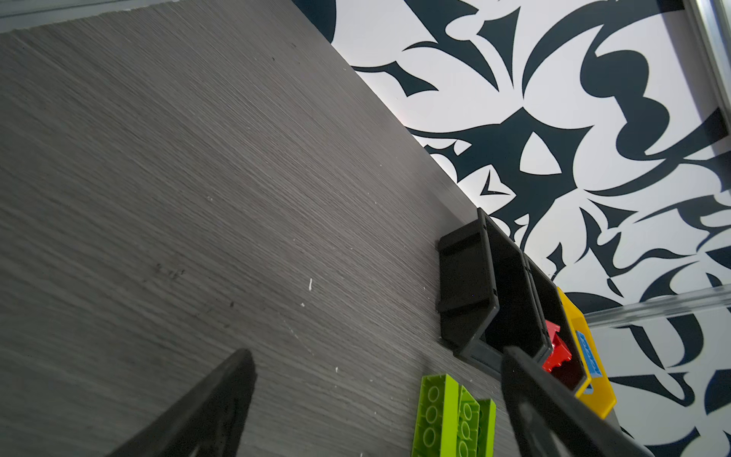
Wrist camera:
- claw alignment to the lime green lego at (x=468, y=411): right 3.8 inches, down 7.6 inches
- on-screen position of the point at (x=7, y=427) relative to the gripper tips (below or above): below
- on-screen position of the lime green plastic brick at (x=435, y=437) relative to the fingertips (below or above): below
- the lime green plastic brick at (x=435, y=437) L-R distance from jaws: right 2.1 inches
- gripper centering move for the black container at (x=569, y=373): right 11.1 inches, down 10.3 inches
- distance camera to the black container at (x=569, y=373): 14.4 inches
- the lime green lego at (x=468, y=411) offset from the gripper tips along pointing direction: 3.4 inches
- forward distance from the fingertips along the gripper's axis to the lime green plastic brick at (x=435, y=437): 2.1 inches
